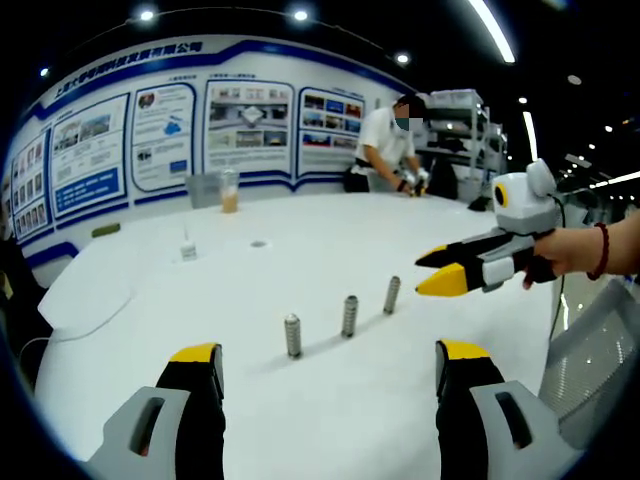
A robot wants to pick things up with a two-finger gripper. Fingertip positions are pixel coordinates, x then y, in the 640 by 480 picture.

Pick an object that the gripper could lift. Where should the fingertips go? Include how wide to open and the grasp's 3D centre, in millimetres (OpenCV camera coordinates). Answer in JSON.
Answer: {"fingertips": [[334, 317], [364, 320]], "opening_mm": 36, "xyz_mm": [28, 87, 237]}

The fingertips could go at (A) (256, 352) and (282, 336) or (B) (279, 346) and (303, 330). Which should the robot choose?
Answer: B

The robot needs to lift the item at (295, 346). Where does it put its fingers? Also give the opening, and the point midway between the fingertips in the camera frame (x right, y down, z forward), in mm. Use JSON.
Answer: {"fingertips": [[275, 340], [311, 338]], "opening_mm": 38, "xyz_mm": [-33, 98, 203]}

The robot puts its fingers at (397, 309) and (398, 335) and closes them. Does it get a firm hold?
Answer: No

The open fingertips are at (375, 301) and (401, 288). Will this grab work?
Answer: Yes

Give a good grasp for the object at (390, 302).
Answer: [[373, 295], [408, 297]]

